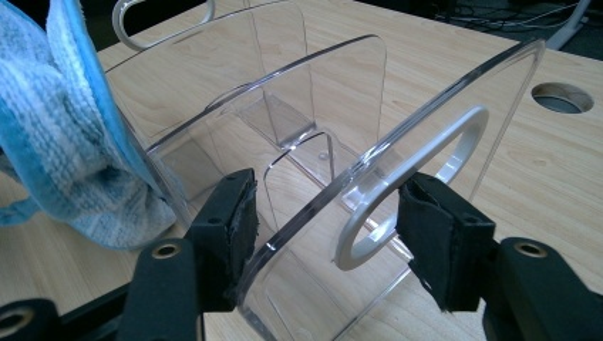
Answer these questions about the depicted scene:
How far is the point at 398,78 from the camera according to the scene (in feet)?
1.136

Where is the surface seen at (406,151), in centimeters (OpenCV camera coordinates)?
(3.1, -0.6, 9.1)

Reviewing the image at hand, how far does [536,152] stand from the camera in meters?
0.260

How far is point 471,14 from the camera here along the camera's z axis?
1702 mm

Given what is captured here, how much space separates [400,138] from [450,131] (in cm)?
3.2

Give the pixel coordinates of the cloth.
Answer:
(64, 142)

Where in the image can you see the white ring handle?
[380, 193]

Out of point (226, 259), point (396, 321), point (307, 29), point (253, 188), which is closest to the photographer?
point (226, 259)

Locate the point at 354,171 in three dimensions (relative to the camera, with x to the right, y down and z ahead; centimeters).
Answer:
(1.4, 0.0, 8.1)

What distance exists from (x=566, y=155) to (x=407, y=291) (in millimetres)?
187

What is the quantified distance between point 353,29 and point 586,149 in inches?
11.92

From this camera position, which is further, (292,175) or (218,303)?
(292,175)

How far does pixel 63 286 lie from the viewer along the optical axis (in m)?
0.224

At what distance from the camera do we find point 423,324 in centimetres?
18.5

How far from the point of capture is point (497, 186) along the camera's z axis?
0.242m

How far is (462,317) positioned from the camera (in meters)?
0.185

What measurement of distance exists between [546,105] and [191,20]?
0.507 metres

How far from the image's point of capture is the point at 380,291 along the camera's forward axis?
7.80 inches

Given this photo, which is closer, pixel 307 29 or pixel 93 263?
pixel 93 263
